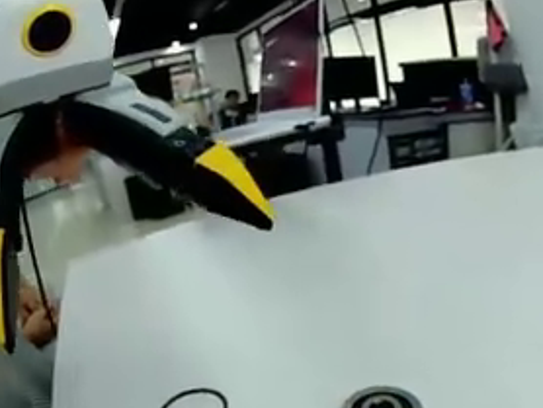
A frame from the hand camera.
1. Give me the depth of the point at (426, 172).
76.0 cm.
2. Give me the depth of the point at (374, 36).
419.3 cm.
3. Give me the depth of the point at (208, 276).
41.6 cm.
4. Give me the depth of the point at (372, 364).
23.9 cm.
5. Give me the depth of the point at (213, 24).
517.2 cm.
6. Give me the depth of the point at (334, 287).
35.0 cm.
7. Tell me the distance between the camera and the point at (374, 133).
212.3 cm.
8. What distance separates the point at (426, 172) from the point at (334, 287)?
49.6 cm.
